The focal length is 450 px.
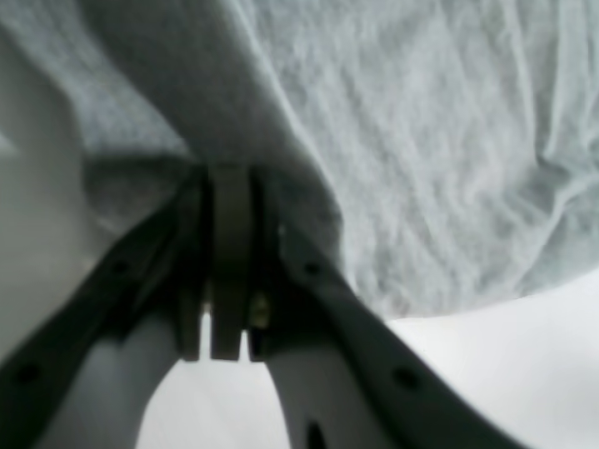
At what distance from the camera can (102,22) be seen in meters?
0.099

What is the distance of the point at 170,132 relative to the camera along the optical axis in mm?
109

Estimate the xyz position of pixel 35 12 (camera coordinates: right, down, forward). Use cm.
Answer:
(-5.8, -4.7, 9.1)

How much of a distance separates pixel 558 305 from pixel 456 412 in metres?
0.216

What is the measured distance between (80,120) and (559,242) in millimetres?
239

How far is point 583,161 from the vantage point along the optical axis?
0.904 feet

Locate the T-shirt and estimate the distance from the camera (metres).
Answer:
[426,108], 0.189 metres

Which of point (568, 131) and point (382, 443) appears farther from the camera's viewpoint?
point (568, 131)

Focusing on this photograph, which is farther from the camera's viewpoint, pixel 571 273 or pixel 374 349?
pixel 571 273

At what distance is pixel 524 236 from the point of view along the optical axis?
0.221m

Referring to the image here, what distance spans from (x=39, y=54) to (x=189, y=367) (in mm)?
79

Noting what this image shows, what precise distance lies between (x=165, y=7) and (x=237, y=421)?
105 millimetres

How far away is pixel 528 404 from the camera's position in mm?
224

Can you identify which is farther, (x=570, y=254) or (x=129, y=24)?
(x=570, y=254)

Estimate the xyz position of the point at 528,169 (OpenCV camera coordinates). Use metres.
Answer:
(0.106, -0.026, 0.237)

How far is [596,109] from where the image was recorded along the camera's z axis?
12.01 inches

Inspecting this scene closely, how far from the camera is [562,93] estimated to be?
0.275 meters

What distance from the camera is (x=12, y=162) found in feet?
0.275
